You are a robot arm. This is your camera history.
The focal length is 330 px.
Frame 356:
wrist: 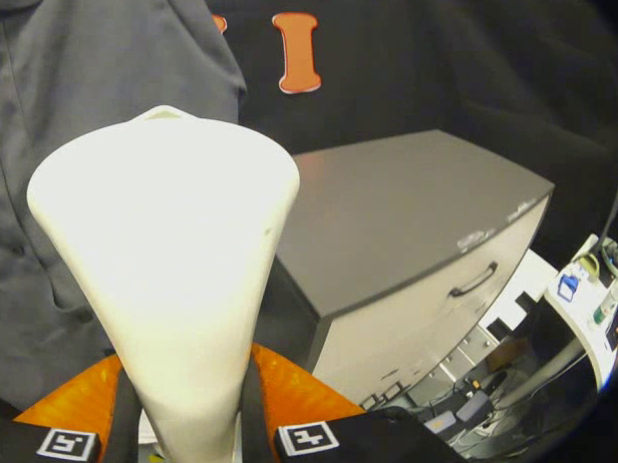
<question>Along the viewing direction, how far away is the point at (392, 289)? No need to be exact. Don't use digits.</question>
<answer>One foot</answer>
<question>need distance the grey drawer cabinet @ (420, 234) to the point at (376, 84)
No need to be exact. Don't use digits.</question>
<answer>Four feet</answer>
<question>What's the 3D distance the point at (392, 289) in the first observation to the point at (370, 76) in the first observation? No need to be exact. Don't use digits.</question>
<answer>Four feet</answer>
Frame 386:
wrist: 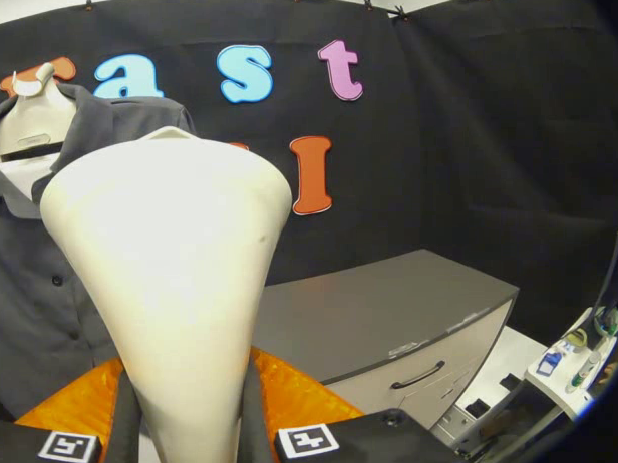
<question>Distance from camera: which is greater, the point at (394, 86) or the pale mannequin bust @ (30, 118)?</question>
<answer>The point at (394, 86)</answer>
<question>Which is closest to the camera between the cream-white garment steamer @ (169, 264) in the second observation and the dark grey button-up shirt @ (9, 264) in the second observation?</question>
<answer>The cream-white garment steamer</answer>
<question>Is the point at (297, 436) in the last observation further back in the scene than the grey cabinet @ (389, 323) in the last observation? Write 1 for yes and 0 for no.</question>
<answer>0</answer>
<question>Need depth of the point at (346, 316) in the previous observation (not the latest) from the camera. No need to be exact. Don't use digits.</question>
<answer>One foot</answer>
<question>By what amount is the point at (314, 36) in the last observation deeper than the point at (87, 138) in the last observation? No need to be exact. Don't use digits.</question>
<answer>Three feet</answer>
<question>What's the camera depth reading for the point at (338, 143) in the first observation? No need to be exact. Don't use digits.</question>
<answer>Four feet</answer>
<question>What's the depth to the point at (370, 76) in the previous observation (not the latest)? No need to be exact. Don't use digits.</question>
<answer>Four feet</answer>
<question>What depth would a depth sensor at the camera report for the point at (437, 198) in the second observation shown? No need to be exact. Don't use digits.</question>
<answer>Five feet</answer>
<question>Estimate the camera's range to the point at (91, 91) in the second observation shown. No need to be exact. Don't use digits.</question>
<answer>Three feet</answer>
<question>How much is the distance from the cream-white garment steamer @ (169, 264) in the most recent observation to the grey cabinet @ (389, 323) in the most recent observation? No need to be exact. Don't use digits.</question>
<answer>Two feet</answer>
